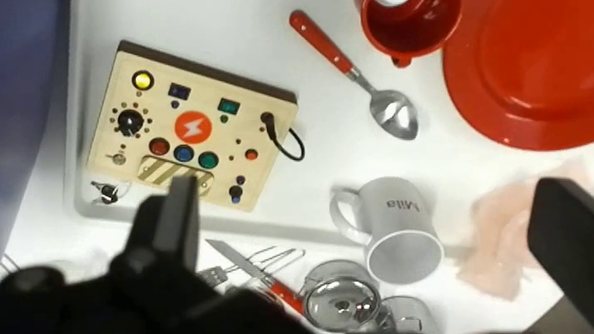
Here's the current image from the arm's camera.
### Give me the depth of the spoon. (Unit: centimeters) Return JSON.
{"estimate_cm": 65.9}

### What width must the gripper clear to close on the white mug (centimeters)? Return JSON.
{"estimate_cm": 8.3}

